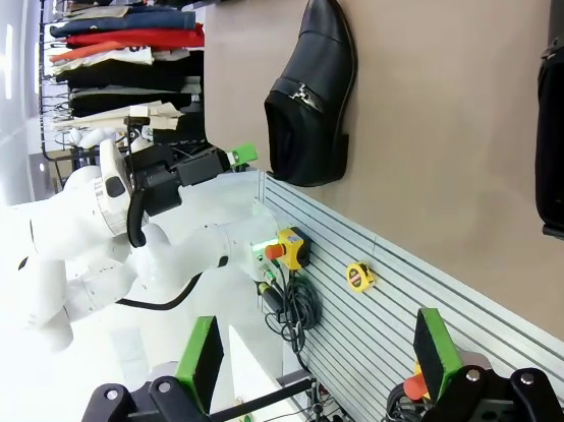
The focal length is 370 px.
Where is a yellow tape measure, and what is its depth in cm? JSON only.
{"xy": [359, 276], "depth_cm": 73.3}
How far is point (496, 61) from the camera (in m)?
0.295
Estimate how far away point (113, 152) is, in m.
0.419
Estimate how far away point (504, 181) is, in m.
0.316
